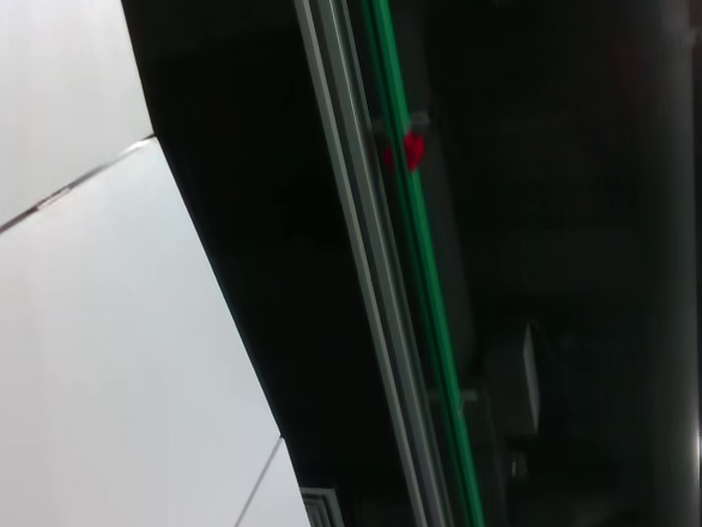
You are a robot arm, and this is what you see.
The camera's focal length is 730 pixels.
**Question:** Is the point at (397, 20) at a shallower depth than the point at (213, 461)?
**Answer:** no

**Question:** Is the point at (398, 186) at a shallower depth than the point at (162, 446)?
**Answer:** no

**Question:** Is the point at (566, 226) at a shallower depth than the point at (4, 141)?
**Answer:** no

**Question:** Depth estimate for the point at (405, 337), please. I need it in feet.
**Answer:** 7.3 feet

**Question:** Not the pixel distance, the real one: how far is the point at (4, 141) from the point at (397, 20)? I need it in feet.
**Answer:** 6.0 feet

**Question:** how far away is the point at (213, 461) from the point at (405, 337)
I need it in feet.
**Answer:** 5.0 feet

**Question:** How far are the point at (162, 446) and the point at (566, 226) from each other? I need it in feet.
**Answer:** 6.2 feet

